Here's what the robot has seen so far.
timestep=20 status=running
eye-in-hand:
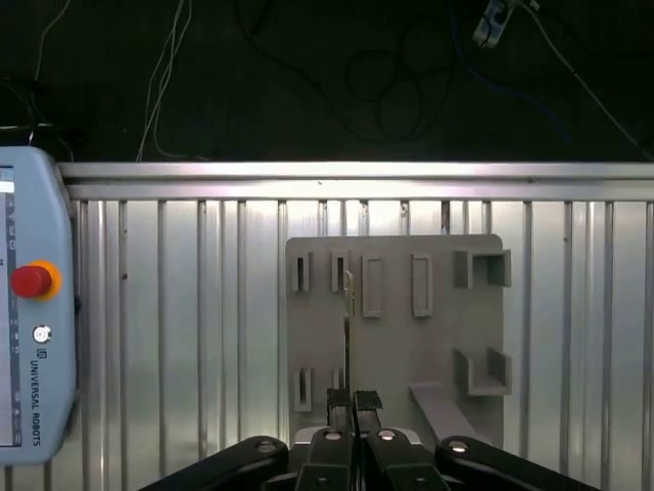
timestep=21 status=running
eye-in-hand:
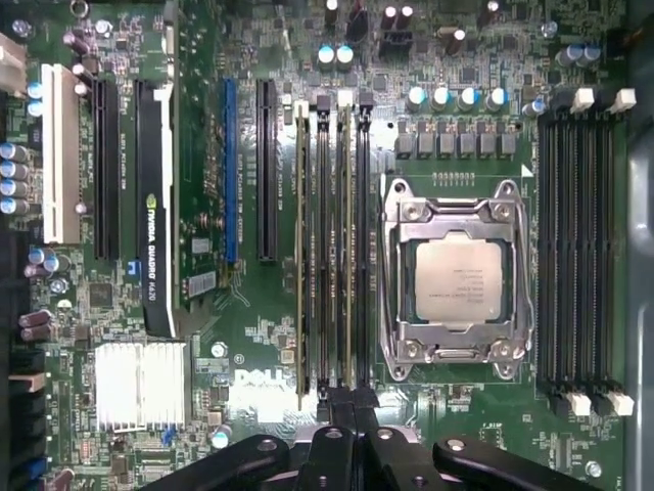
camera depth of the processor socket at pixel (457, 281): 20.2 cm
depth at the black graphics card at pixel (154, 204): 13.8 cm
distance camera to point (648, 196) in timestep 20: 38.7 cm
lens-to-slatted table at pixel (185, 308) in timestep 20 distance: 40.0 cm
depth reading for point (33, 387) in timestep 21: 20.1 cm
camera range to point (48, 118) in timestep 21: 19.1 cm
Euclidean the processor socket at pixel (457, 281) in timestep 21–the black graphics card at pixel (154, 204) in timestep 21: 14.3 cm
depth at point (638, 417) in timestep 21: 20.4 cm
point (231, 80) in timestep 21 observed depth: 19.8 cm
